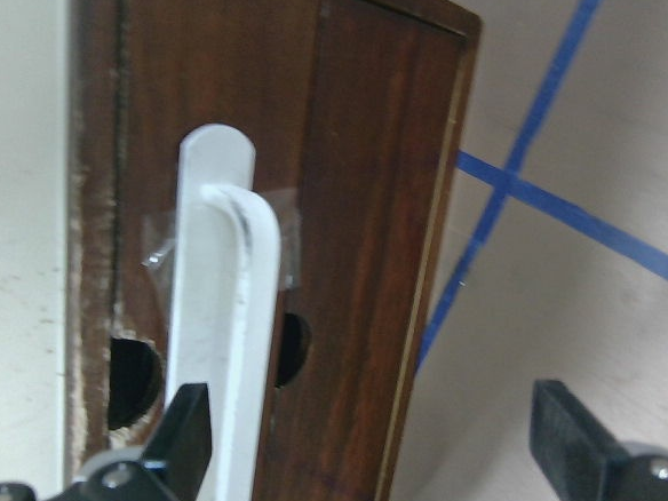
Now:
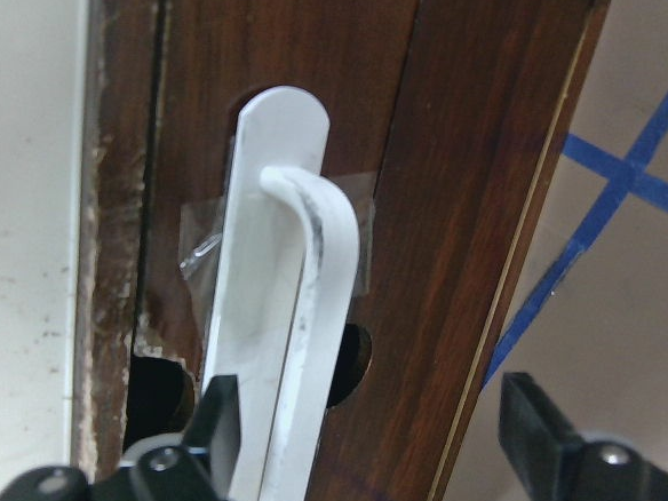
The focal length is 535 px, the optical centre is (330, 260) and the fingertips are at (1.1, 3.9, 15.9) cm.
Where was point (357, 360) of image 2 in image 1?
[300, 347]
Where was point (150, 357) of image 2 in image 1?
[125, 339]
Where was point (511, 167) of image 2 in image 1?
[414, 180]
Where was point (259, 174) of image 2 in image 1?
[200, 190]
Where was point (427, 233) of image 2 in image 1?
[348, 237]
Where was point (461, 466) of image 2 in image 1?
[405, 445]
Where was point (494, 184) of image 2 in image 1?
[401, 195]
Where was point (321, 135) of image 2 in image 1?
[249, 160]
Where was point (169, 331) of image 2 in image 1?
[140, 316]
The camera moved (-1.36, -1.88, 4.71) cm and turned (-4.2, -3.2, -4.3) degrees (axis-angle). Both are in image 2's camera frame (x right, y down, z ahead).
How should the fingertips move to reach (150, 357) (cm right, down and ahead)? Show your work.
Match in image 1: (125, 339)
Lens distortion: small
Without the rotation = (125, 339) rotated by (4.2, 3.2, 4.3) degrees = (156, 284)
Disparity in y = 284 - 357 = -73 px
Pixels from centre = 284 - 260 = 24 px
Depth = (focal length * move down - pixels from centre * move ahead) / disparity = (535 * (-1.88) - 24 * 4.71) / (-73) = (-1005.8 - 113.04) / (-73) = -1118.84 / (-73) = 15.3 cm
Right of the camera = (x - centre x) * depth / focal length = (150 - 330) * 15.3 / 535 = -5.1 cm
Down from the camera = (y - centre y) * depth / focal length = (357 - 260) * 15.3 / 535 = 2.8 cm
From the fingertips = (right, down, depth) - fingertips = (-5.1, 2.8, 15.3) - (1.1, 3.9, 15.9) = (-6.2, -1.1, -0.6) cm
Between the fingers? no
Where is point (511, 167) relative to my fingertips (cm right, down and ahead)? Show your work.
Match in image 1: (414, 180)
Lens distortion: small
Without the rotation = (414, 180) rotated by (4.2, 3.2, 4.3) degrees = (454, 146)
Disparity in x = 454 - 511 = -57 px
Pixels from centre = 454 - 330 = 124 px
Depth = (focal length * move right - pixels from centre * move ahead) / disparity = (535 * (-1.36) - 124 * 4.71) / (-57) = (-727.6 - 584.04) / (-57) = -1311.64 / (-57) = 23.0 cm
Right of the camera = (x - centre x) * depth / focal length = (511 - 330) * 23.0 / 535 = 7.8 cm
Down from the camera = (y - centre y) * depth / focal length = (167 - 260) * 23.0 / 535 = -4.0 cm
From the fingertips = (right, down, depth) - fingertips = (7.8, -4.0, 23.0) - (1.1, 3.9, 15.9) = (6.7, -7.9, 7.1) cm
Between the fingers? no
